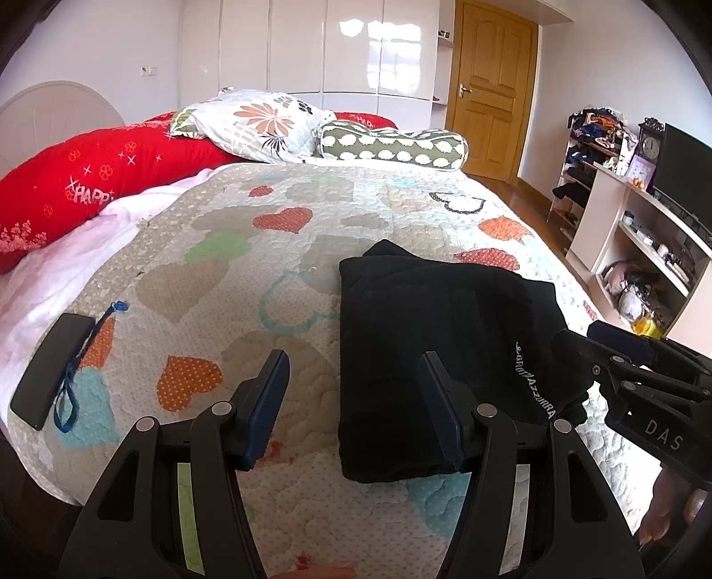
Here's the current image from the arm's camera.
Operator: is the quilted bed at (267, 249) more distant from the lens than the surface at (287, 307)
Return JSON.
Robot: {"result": true}
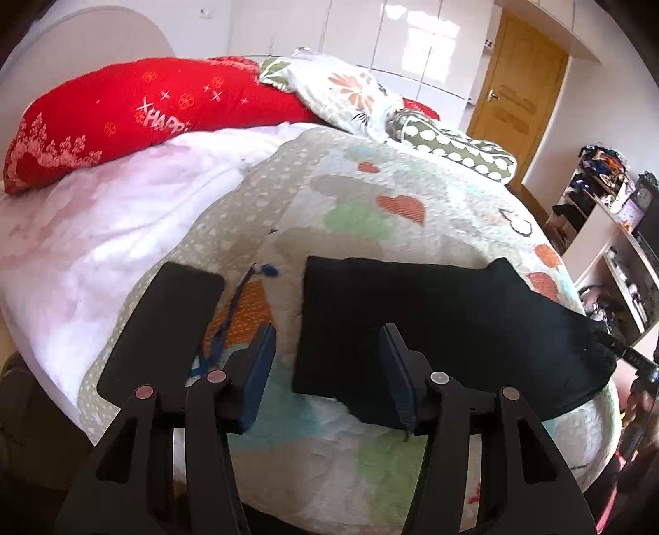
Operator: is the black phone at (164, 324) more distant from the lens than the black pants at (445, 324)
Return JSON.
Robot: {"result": false}
